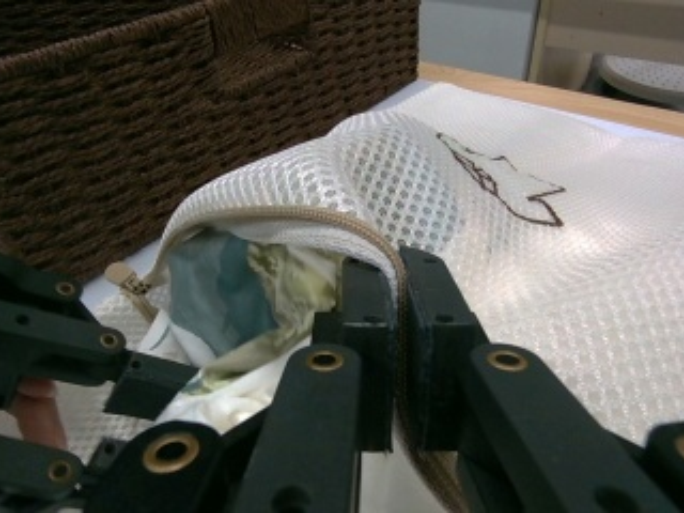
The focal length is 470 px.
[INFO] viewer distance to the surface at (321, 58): 0.34 meters.
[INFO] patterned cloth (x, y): (219, 283)
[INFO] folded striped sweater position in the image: Not found.
